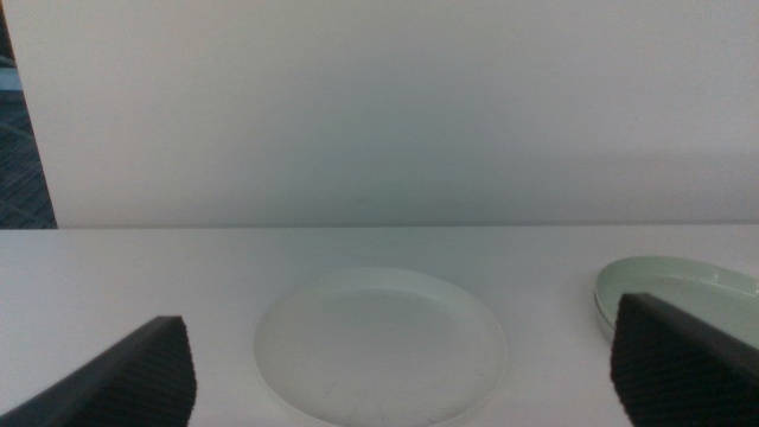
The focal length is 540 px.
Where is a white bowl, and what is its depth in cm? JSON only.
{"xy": [380, 344], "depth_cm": 41.1}
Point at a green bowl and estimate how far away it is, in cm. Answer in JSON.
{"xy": [682, 285], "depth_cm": 50.8}
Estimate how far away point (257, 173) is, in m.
0.62
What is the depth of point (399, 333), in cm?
42.4
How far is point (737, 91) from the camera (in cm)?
62.6
